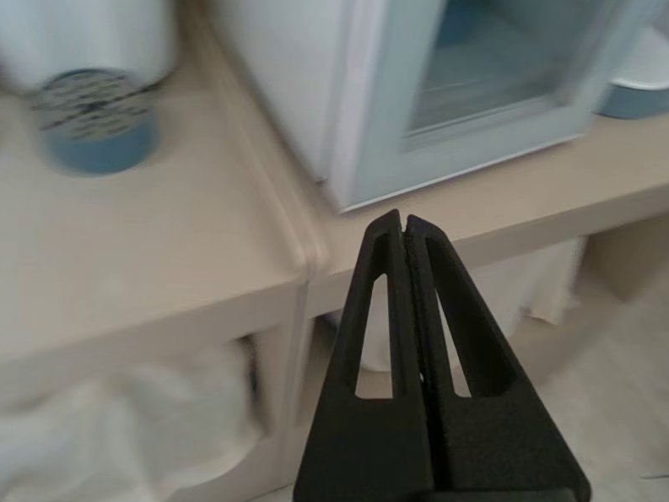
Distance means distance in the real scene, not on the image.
The distance of the spot at (539, 366) from the spot at (226, 178) is about 1.009 meters.
The distance of the spot at (267, 485) from the spot at (631, 257) is about 0.938 meters.
The distance of the spot at (397, 98) from the spot at (76, 316) is about 0.352 meters.
Relative to the camera, the spot at (631, 257) sits at a depth of 1.186 meters.
